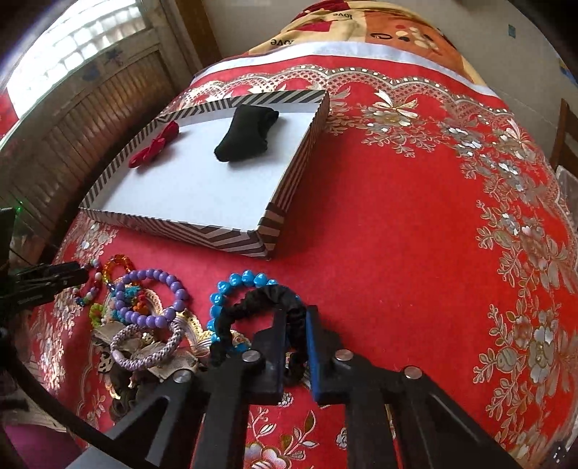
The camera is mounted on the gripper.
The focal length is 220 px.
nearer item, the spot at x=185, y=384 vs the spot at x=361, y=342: The spot at x=185, y=384
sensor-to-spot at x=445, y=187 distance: 0.163 metres
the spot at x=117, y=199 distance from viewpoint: 0.254 metres
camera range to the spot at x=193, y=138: 0.280 metres
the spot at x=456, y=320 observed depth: 0.112 metres
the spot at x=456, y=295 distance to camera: 0.120 metres
